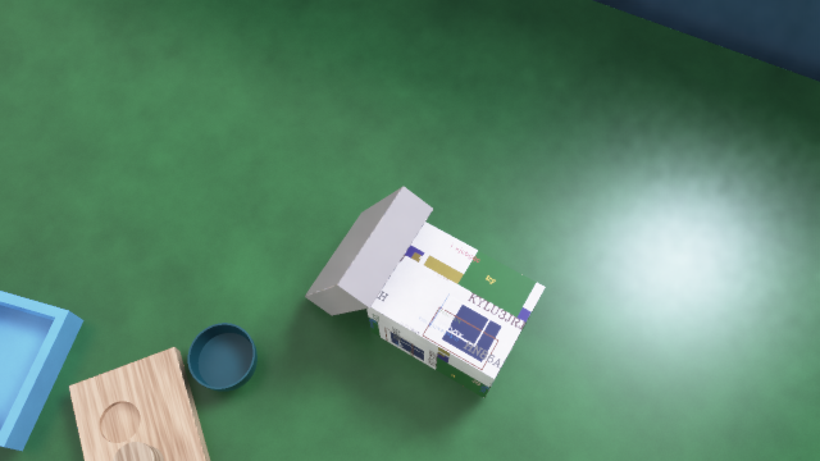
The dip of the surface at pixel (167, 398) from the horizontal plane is 0 degrees.
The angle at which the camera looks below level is 67 degrees.
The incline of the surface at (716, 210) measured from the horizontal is 0 degrees.
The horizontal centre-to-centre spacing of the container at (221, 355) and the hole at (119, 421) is 0.079 m.
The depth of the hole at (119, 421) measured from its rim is 0.005 m.
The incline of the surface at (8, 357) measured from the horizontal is 0 degrees.
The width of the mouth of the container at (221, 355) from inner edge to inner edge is 0.043 m.
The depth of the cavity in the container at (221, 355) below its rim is 0.016 m.
